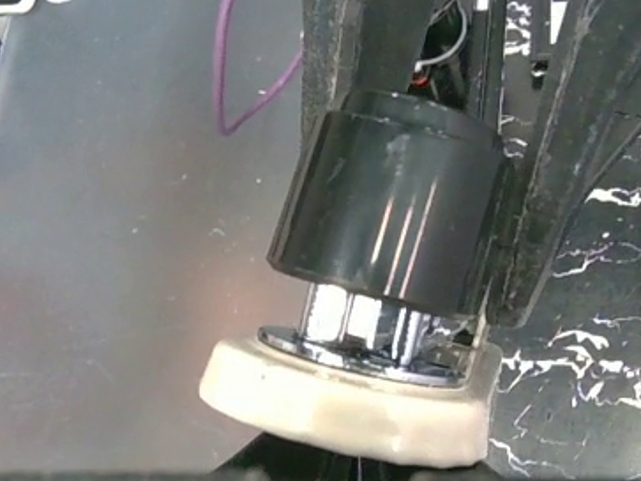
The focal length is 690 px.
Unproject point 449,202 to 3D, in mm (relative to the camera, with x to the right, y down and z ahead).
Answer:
(17, -5, 93)

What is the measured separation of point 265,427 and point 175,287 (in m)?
0.522

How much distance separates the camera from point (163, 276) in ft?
1.970

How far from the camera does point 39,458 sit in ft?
1.928

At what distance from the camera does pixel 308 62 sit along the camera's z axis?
0.107 meters

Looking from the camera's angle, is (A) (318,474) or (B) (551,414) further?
(B) (551,414)

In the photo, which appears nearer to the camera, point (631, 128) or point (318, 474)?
point (318, 474)

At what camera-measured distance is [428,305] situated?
0.093 m

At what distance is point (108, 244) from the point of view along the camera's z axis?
2.069 ft

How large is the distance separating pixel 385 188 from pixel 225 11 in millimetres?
606

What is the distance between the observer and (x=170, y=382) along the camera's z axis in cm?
56.8

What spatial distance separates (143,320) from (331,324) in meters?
0.523

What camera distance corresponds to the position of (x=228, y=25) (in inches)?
25.90

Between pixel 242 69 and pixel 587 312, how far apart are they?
1.201 ft

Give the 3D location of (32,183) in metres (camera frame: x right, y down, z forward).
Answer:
(-0.274, -0.055, 0.683)

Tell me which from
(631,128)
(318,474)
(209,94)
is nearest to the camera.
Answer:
(318,474)

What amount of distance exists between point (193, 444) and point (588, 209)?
13.80 inches

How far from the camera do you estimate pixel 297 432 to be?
8.3cm

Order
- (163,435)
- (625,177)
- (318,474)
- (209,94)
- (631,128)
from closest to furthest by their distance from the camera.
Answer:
(318,474), (631,128), (625,177), (163,435), (209,94)

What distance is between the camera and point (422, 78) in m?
0.556

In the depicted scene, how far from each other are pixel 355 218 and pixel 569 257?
1.417 ft

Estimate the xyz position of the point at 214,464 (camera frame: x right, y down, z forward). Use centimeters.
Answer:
(-8.1, 17.2, 53.4)

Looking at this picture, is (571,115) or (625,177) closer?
(571,115)
